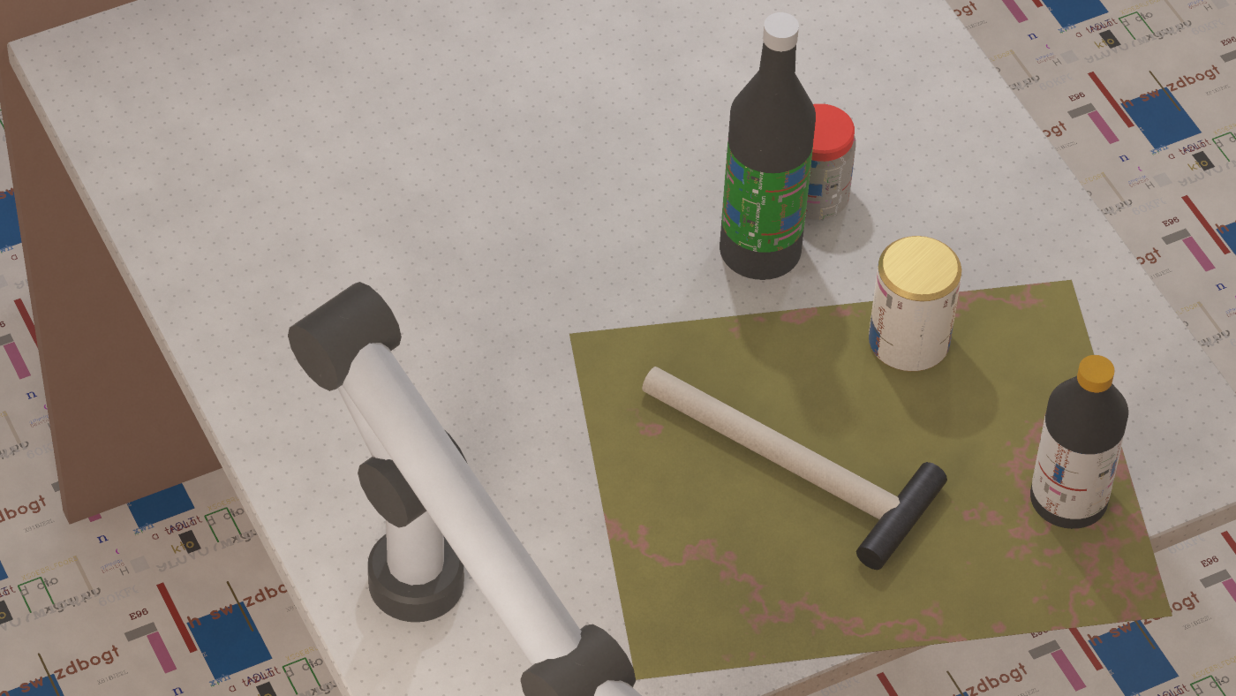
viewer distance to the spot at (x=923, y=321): 327cm.
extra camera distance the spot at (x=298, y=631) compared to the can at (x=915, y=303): 84cm.
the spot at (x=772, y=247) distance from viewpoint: 335cm.
